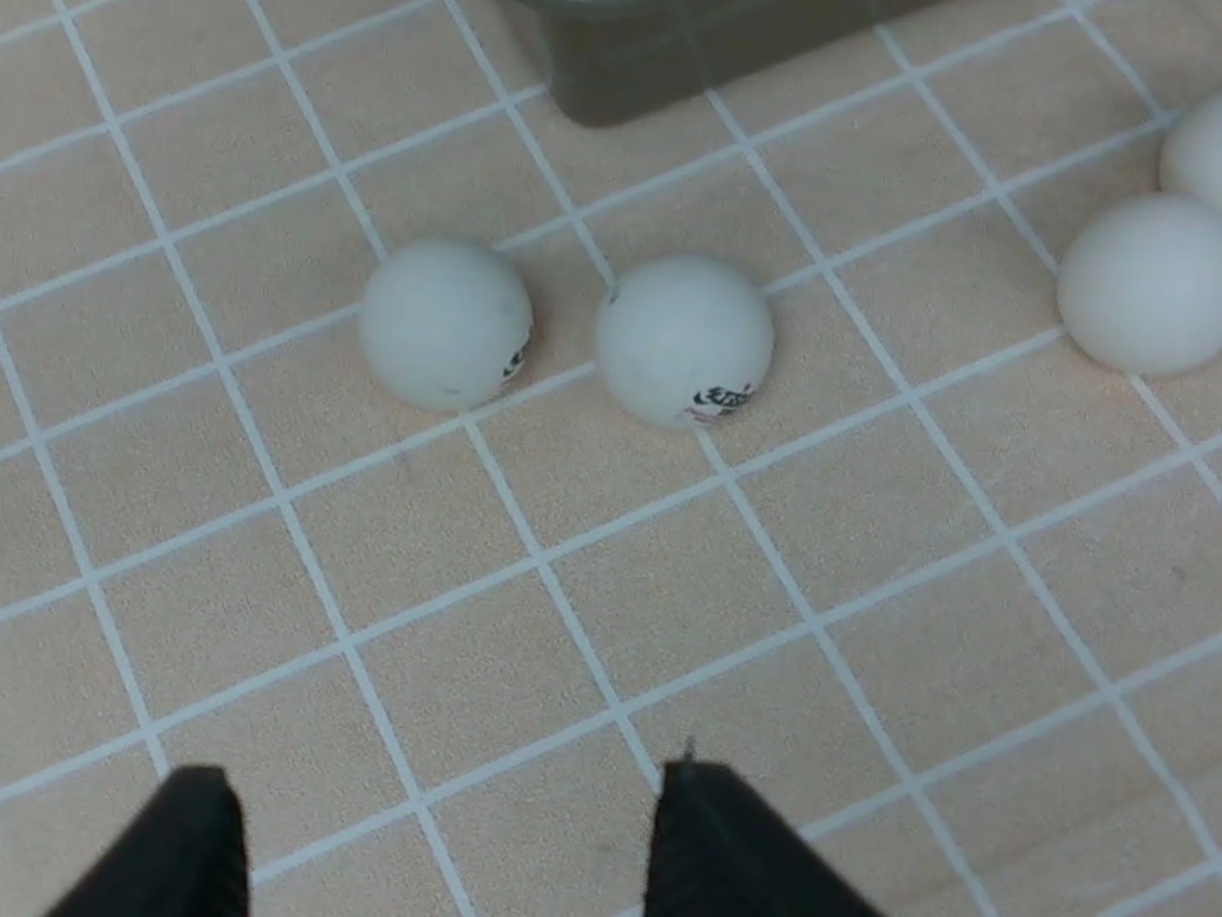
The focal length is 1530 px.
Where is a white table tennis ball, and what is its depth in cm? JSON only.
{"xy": [686, 318], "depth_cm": 33.0}
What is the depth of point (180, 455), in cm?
36.4
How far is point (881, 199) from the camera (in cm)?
38.2
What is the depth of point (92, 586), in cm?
35.2
